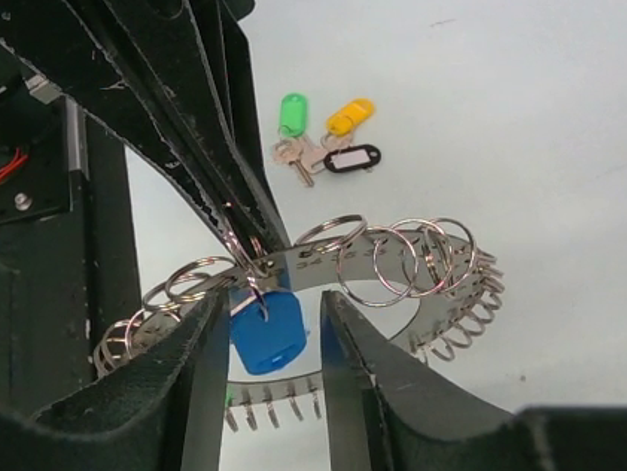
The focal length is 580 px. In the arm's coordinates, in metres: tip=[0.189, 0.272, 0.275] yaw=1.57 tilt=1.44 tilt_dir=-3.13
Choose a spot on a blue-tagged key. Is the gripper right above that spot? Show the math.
Blue-tagged key: at (270, 340)
Going straight down, the gripper lands at: (283, 340)
Offset right in the image ≈ -0.004 m
Offset up in the image ≈ 0.000 m
Image right, in the arm's axes = (cos(yaw), sin(yaw)) = (cos(1.57), sin(1.57)) = (0.001, 1.000)
Image up, in the arm's axes = (-sin(yaw), cos(yaw)) = (-1.000, 0.001)
Move = offset right × image right + offset up × image up = -0.004 × (0.001, 1.000) + 0.000 × (-1.000, 0.001) = (0.000, -0.004) m
Goal = tip + move = (0.189, 0.272) + (0.000, -0.004) = (0.189, 0.268) m
Distance to move = √(0.000² + (-0.004)²) = 0.004 m
Lined up (within 0.02 m)? 0.004 < 0.02, so yes
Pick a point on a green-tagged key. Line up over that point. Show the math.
Green-tagged key: at (294, 109)
Going straight down, the gripper lands at: (283, 340)
Offset right in the image ≈ -0.009 m
Offset up in the image ≈ 0.293 m
Image right, in the arm's axes = (cos(yaw), sin(yaw)) = (cos(1.57), sin(1.57)) = (0.001, 1.000)
Image up, in the arm's axes = (-sin(yaw), cos(yaw)) = (-1.000, 0.001)
Move = offset right × image right + offset up × image up = -0.009 × (0.001, 1.000) + 0.293 × (-1.000, 0.001) = (-0.293, -0.009) m
Goal = tip + move = (0.189, 0.272) + (-0.293, -0.009) = (-0.104, 0.263) m
Distance to move = √((-0.293)² + (-0.009)²) = 0.293 m
Already lined up (within 0.02 m)? 0.293 ≥ 0.02, so no
